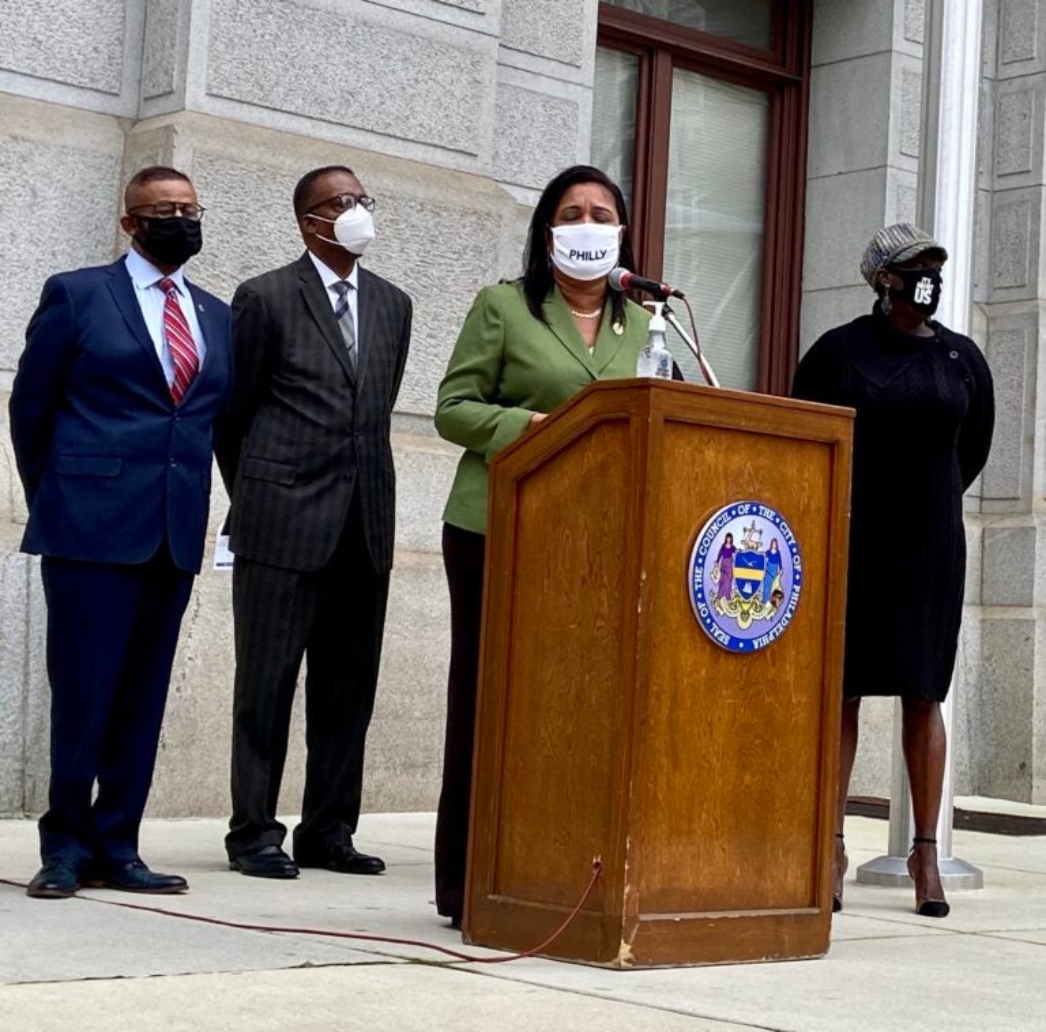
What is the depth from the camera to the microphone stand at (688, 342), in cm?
490.2
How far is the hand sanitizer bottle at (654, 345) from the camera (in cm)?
500.0
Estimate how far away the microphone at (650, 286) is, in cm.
504.3
